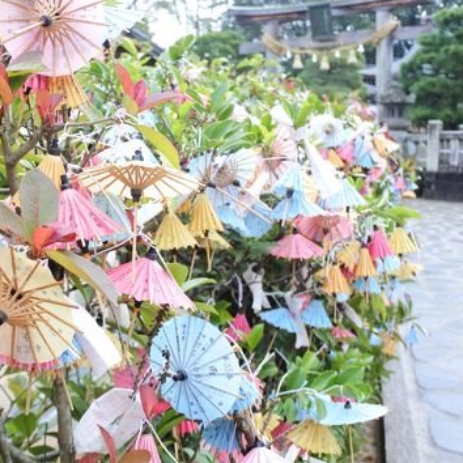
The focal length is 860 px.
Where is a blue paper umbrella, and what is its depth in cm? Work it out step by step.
Position in the image: (196, 368)
Opposite edges: (171, 319), (220, 416)
Size in the image = √((220 - 171)² + (416 - 319)²) = 109 px
Actual size ≈ 10.3 cm
Depth = focal length · actual size / size in the image = 860 · 10.3 / 109 = 81.3 cm
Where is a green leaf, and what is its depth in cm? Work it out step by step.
Position in the image: (85, 272)
Opposite edges: (45, 251), (117, 293)
Size in the image = √((117 - 45)² + (293 - 251)²) = 83 px
Actual size ≈ 5.8 cm
Depth = focal length · actual size / size in the image = 860 · 5.8 / 83 = 60.1 cm
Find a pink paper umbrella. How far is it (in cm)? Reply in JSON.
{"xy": [51, 17], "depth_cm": 67.4}
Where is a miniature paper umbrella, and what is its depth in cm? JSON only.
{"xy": [5, 305], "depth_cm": 60.2}
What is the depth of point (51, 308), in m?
0.597
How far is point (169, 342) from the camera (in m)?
0.828
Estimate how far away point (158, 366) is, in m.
0.829
